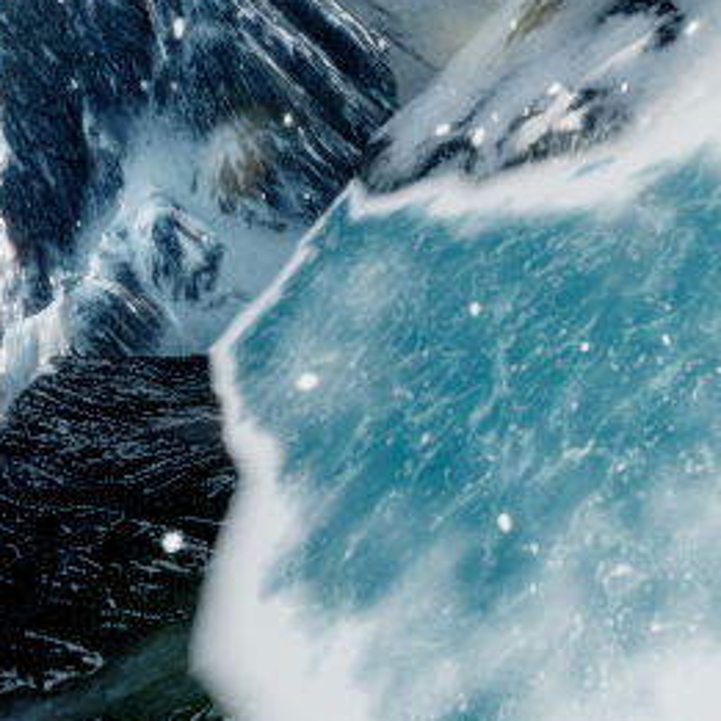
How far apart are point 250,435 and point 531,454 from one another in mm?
3236

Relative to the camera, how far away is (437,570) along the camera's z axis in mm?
5145

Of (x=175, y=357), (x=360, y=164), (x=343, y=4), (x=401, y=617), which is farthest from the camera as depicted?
(x=343, y=4)

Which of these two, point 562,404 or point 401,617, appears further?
point 562,404

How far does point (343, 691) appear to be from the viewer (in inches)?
188

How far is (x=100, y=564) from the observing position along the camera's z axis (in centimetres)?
649

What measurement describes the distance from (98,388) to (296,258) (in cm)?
341

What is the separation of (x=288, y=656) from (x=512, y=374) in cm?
224

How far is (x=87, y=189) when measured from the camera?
13.9 metres

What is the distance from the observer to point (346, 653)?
502 centimetres

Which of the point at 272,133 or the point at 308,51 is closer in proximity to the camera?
the point at 272,133

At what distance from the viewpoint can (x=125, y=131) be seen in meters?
13.9

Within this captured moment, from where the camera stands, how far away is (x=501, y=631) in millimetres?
4499

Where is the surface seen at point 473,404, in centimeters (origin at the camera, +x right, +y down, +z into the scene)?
(79, 26, 623)

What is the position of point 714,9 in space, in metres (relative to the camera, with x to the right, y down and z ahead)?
(3.33, -3.29, 7.66)

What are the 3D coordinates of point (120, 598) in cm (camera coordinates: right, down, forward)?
(-153, 145, 624)

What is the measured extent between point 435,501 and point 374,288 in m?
3.91

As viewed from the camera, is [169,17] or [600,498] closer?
[600,498]

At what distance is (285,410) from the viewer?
8210mm

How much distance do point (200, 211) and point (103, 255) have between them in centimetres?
140

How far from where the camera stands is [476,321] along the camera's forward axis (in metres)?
7.10

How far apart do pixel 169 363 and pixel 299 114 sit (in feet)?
16.1

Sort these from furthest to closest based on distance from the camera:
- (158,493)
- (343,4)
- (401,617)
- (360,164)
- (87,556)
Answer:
(343,4)
(360,164)
(158,493)
(87,556)
(401,617)
